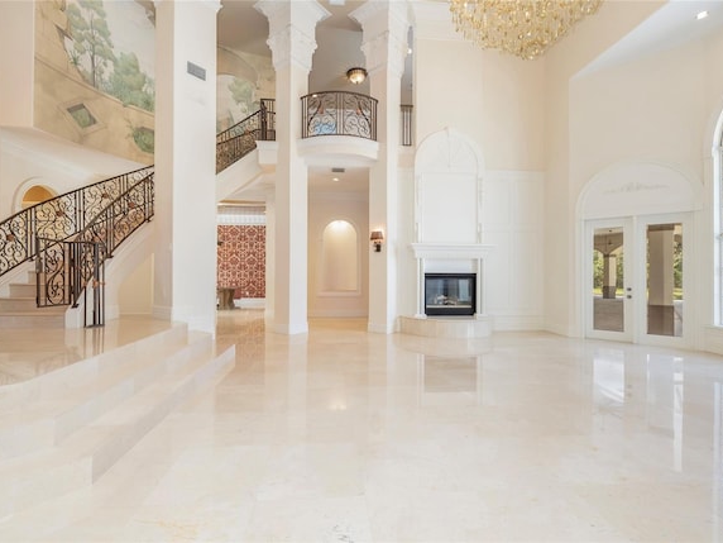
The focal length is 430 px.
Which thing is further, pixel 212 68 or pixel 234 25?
pixel 234 25

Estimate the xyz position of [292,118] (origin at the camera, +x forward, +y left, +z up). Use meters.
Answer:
(8.57, 1.39, 3.08)

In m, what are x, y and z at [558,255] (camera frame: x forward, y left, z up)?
(8.96, -4.11, 0.34)

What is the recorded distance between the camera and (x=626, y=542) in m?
2.03

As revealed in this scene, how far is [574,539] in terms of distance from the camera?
204 centimetres

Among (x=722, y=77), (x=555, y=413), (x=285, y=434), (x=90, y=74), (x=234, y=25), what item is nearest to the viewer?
(x=285, y=434)

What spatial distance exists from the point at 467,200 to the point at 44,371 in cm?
800

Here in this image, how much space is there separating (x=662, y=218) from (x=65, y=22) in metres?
11.2

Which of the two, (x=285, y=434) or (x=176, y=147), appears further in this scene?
(x=176, y=147)

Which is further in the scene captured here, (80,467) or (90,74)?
(90,74)

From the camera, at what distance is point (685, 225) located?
722cm

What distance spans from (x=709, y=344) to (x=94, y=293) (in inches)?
367

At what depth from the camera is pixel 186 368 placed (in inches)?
188

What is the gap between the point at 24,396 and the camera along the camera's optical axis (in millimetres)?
2834

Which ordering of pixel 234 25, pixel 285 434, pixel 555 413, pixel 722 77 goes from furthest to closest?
1. pixel 234 25
2. pixel 722 77
3. pixel 555 413
4. pixel 285 434

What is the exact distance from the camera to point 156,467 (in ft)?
8.83

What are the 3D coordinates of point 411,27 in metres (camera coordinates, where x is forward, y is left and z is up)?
(9.45, -1.10, 5.41)

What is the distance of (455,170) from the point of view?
30.1 ft

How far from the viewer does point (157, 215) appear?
23.3 feet

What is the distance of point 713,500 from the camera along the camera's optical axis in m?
2.39

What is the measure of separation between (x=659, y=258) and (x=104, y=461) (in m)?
8.53

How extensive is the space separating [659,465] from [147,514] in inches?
123

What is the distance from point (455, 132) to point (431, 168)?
36.9 inches
